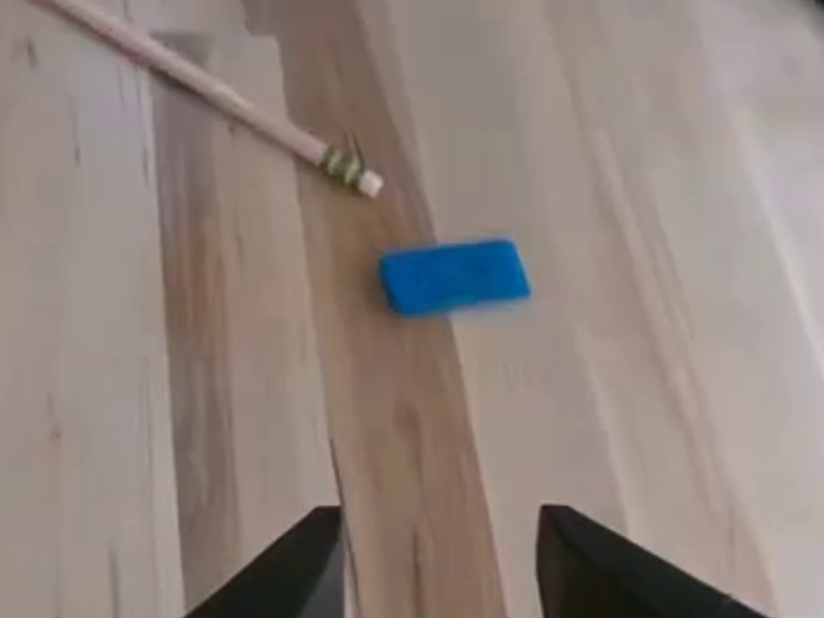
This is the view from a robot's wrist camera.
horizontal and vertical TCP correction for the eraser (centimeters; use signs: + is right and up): [1.3, 0.9]
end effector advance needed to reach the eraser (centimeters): 14.5
